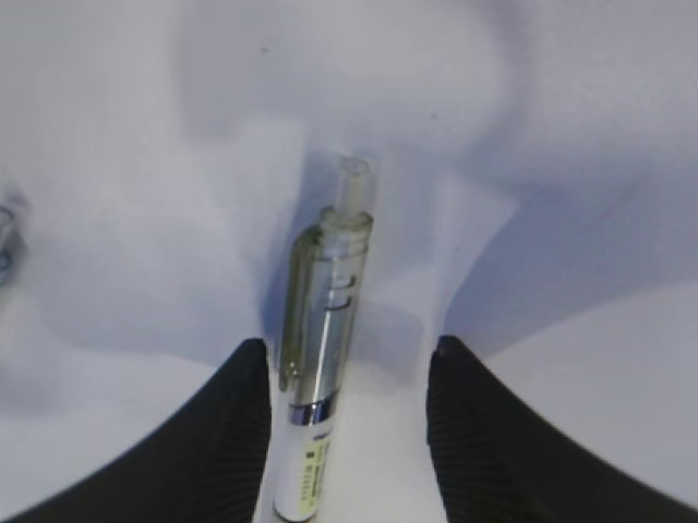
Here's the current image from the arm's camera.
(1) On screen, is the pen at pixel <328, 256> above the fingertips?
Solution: yes
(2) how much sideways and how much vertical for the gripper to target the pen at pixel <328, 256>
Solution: left 0.4 centimetres, up 2.5 centimetres
